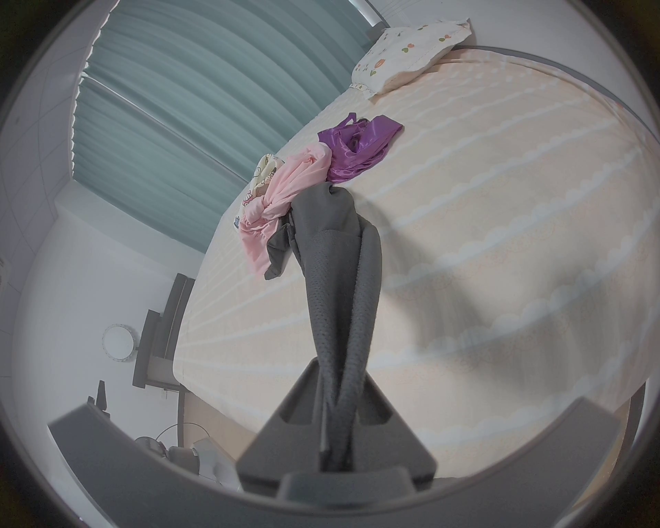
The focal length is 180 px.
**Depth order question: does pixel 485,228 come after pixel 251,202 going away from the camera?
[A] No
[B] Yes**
A

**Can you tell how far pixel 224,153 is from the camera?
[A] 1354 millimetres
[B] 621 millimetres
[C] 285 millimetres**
A

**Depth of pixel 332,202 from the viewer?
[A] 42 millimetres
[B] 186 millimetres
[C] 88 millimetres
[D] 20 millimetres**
B

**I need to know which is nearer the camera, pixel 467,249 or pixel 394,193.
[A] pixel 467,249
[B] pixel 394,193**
A

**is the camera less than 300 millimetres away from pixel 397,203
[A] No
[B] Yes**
B

